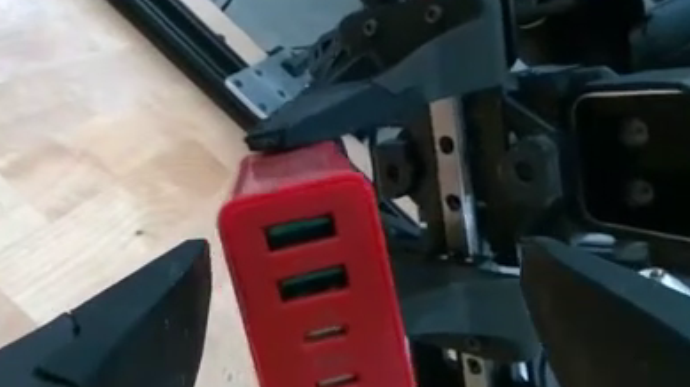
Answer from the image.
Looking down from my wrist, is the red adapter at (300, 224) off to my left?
Yes.
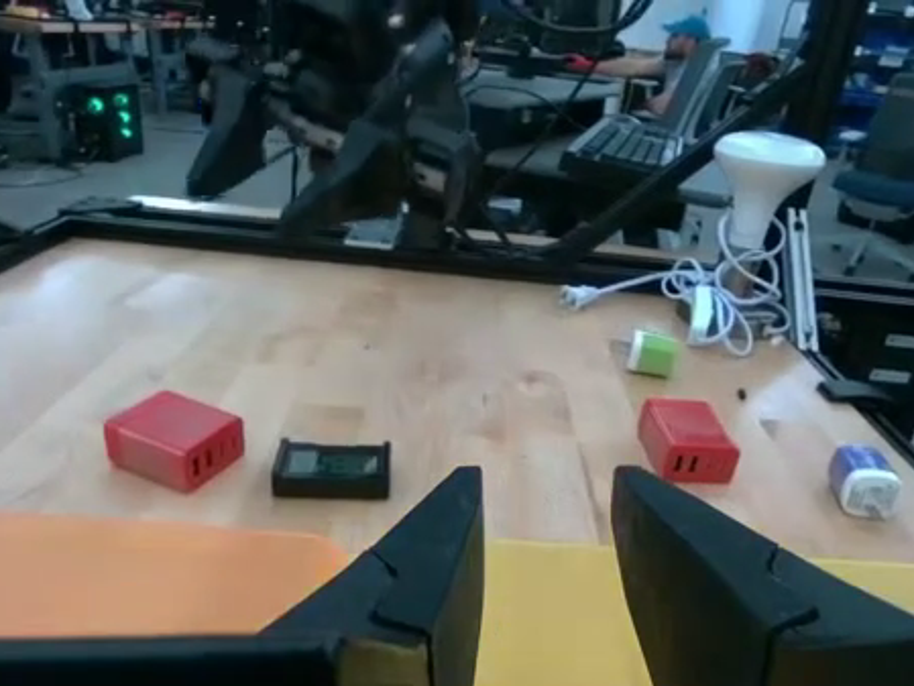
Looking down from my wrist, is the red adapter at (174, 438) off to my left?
Yes.
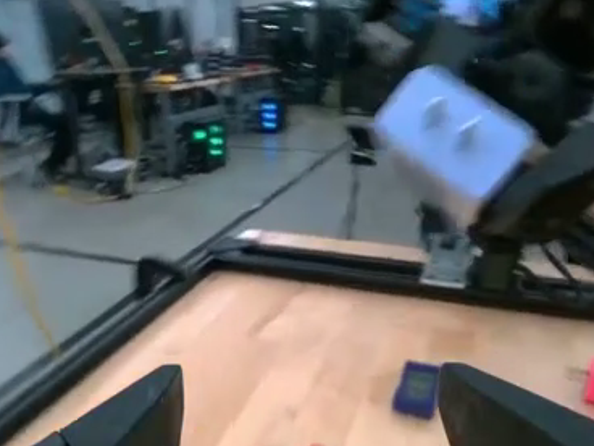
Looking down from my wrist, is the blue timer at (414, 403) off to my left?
No.
